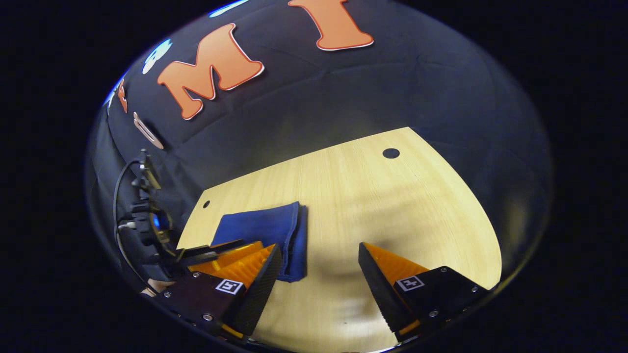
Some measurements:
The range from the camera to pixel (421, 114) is 44.1 centimeters.
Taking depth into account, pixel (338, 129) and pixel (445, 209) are 43.2 centimeters apart.
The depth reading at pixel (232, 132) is 50.2 centimeters.
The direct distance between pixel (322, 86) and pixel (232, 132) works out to 36.2 centimeters.
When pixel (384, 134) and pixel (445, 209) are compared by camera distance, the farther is pixel (384, 134).
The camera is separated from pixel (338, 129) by 52.2 centimeters.
